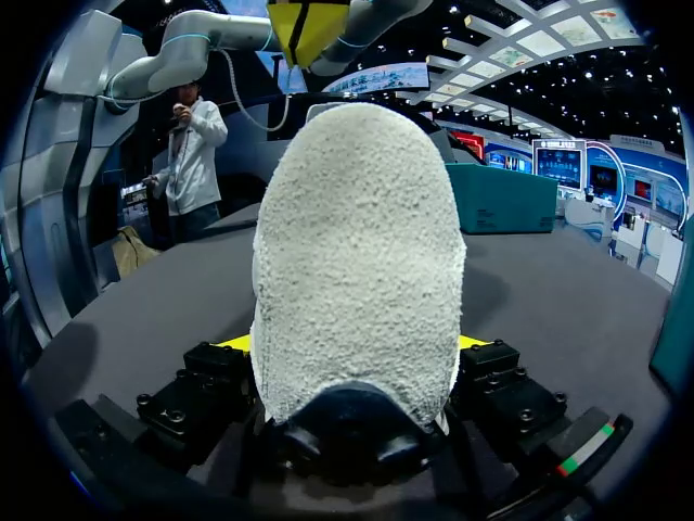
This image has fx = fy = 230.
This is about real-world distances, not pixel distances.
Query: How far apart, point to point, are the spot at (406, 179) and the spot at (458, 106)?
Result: 767.7 cm.
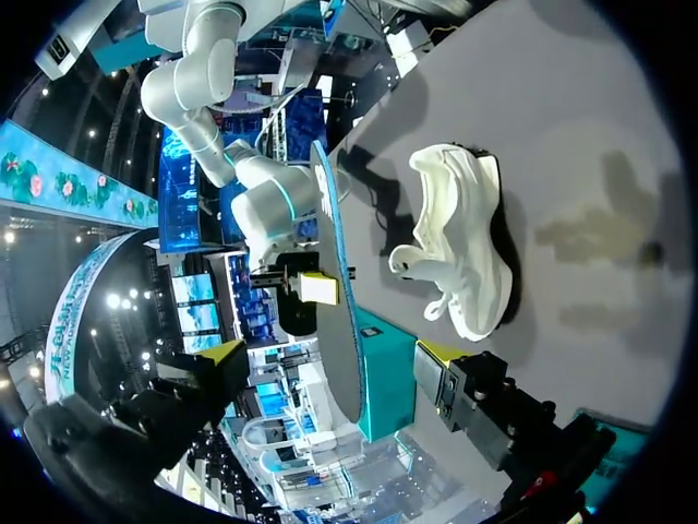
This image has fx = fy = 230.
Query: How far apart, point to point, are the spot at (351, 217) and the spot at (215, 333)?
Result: 681.5 cm.
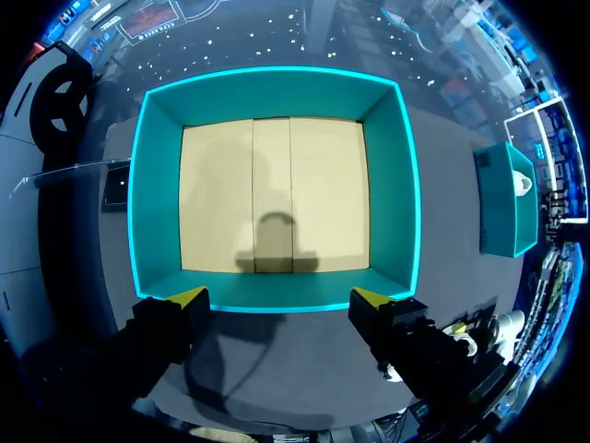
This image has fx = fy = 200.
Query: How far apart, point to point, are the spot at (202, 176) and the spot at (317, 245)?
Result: 24.0 cm.
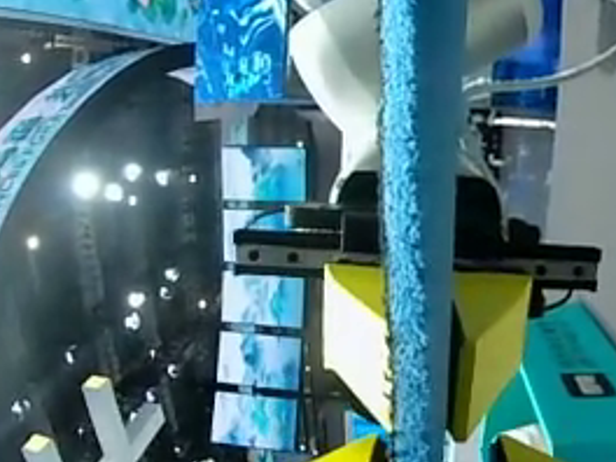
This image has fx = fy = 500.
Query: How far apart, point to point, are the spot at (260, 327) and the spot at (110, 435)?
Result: 302.7 cm.
